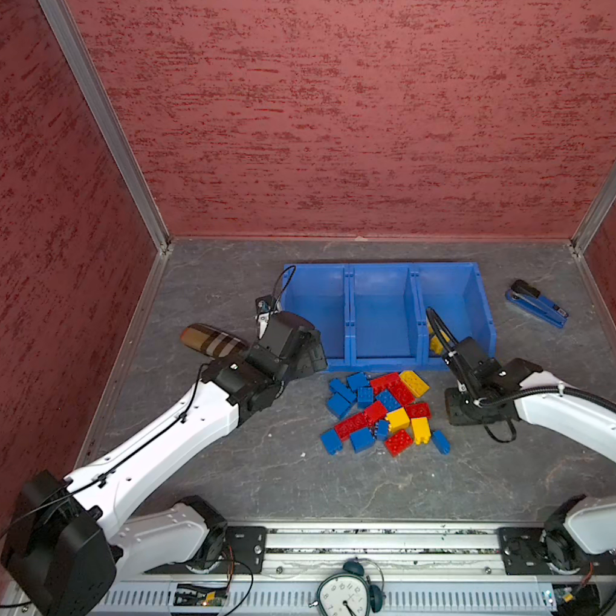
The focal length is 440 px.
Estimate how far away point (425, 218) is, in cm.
120.8
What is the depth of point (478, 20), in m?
0.82
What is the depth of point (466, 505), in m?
0.81
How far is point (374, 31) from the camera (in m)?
0.83
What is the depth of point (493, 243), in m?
1.23
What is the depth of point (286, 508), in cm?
80.8
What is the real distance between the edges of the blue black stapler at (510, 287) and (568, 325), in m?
0.16
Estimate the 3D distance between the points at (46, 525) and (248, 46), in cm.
82.8
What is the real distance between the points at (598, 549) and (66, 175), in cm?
111.2
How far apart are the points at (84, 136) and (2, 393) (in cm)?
53.6
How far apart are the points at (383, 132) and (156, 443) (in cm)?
78.8
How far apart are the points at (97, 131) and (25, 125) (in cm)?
22.5
